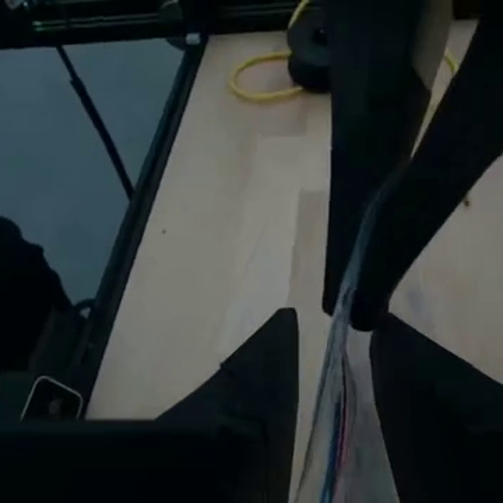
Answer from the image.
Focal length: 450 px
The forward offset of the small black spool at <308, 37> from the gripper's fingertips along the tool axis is 13.7 in.
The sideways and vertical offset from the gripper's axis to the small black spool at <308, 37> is 0.3 in right and 3.7 in up.
